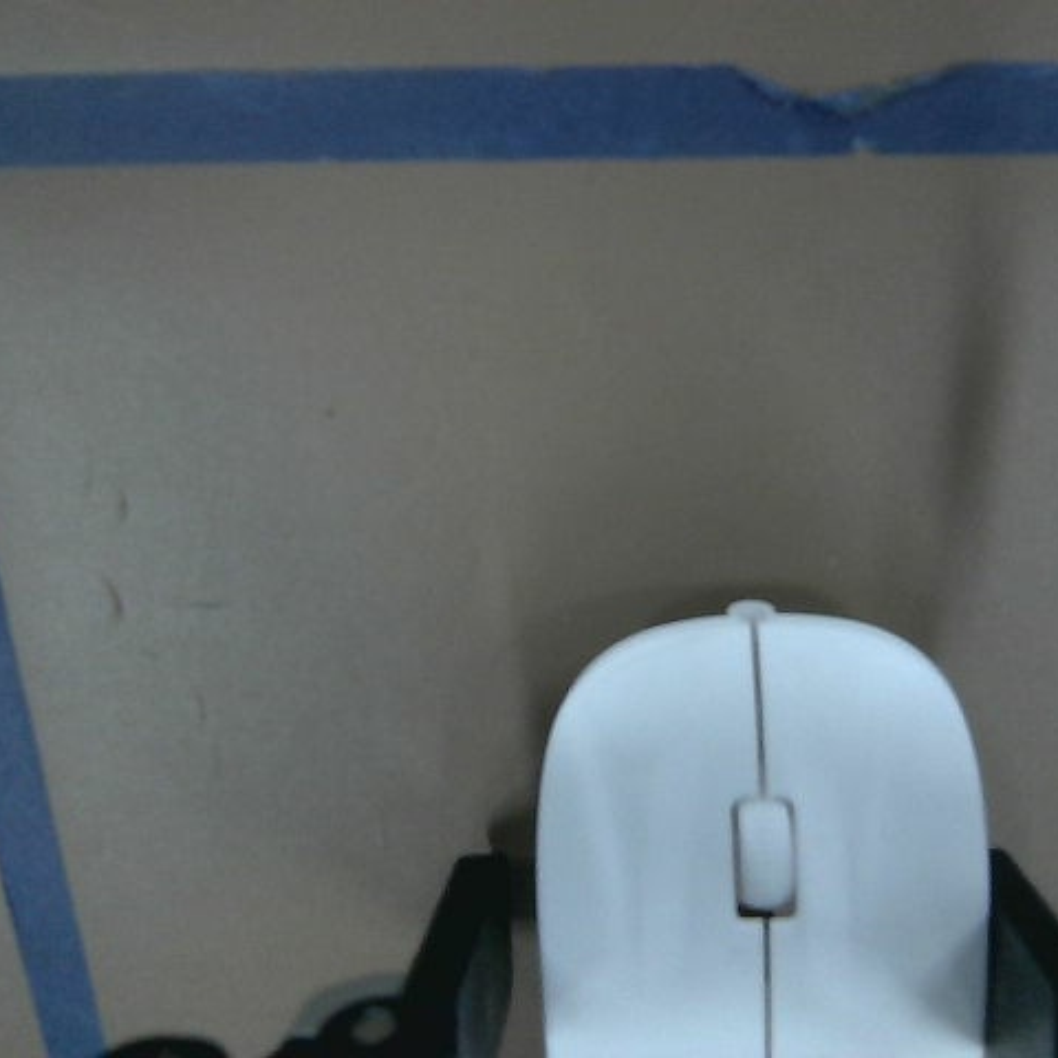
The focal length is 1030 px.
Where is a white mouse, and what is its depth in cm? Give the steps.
Position in the image: (763, 887)
Opposite edges: (538, 829), (984, 829)
Size in the image = 984 - 538 = 446 px
Real size ≈ 5.6 cm
Distance from the camera = focal length * real size / size in the image = 1030 * 5.6 / 446 = 12.9 cm
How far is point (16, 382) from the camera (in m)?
0.129
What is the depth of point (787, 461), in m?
0.132
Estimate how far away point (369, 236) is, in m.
0.124
